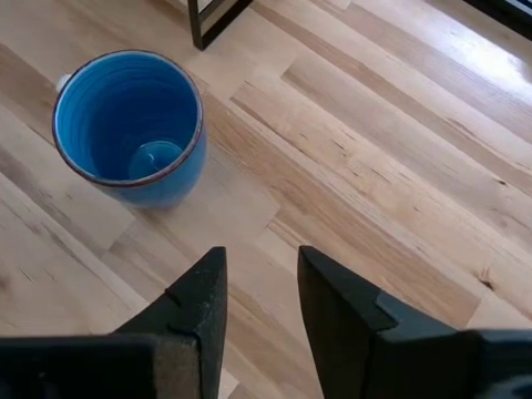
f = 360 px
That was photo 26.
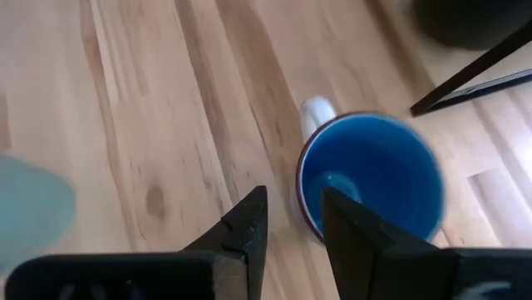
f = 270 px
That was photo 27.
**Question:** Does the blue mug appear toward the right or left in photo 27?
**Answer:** right

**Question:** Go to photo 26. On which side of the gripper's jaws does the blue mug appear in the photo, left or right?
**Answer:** left

